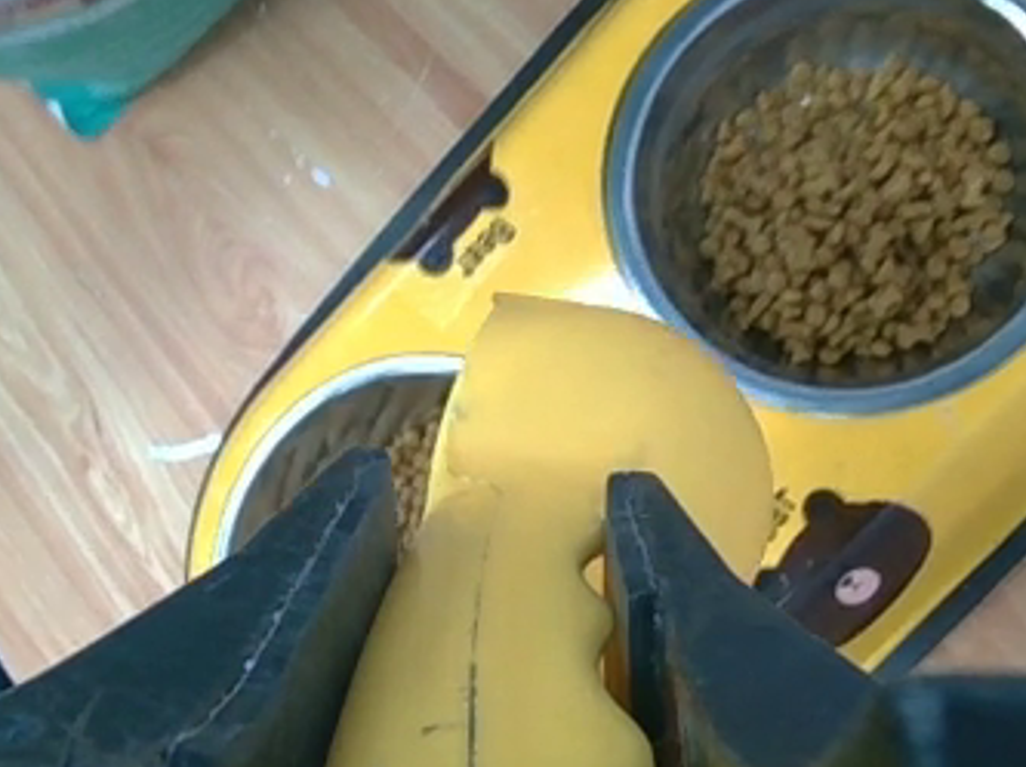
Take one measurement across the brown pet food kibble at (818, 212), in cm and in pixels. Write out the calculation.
Actual size ~ 8.7 cm
Opposite edges: (704, 212), (1005, 212)
Size in pixels = 1005 - 704 = 301 px
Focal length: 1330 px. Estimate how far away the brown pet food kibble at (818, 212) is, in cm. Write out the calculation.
Depth = focal length * actual size / size in pixels = 1330 * 8.7 / 301 = 38.4 cm
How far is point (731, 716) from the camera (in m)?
0.077
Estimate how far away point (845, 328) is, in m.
0.380
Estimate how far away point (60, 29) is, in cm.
37.6
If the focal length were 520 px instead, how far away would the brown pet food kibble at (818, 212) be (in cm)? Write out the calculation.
Depth = focal length * actual size / size in pixels = 520 * 8.7 / 301 = 15.0 cm
